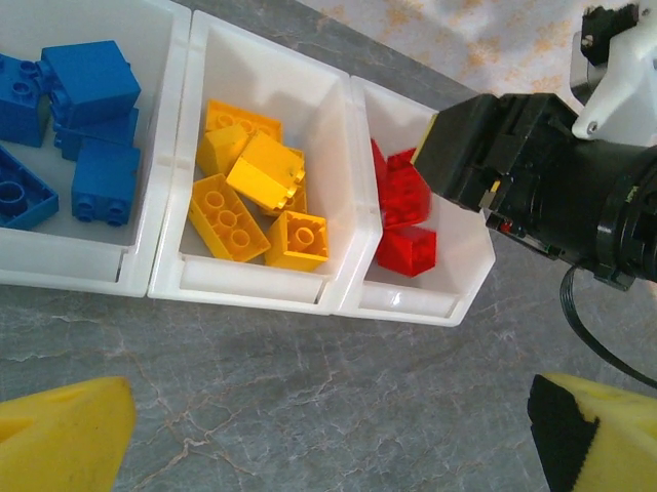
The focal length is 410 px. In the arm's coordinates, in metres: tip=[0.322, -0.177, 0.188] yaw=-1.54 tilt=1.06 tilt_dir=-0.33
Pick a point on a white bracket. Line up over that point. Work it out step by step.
White bracket: pixel (616, 72)
Going straight down, the gripper lands at: (169, 437)
Offset right in the picture ≈ 0.134 m
Offset up in the picture ≈ 0.150 m
Picture right, in the arm's axes = (cos(yaw), sin(yaw)) = (cos(-1.54), sin(-1.54)) = (0.031, -1.000)
Picture up, in the arm's axes = (-sin(yaw), cos(yaw)) = (1.000, 0.031)
Move = offset right · picture right + offset up · picture up = 0.134 · (0.031, -1.000) + 0.150 · (1.000, 0.031) = (0.154, -0.129) m
Target = tip + move = (0.322, -0.177) + (0.154, -0.129) = (0.476, -0.306) m
Length of the move = √(0.154² + (-0.129)²) = 0.201 m
Already lined up (within 0.02 m)? 0.201 ≥ 0.02, so no
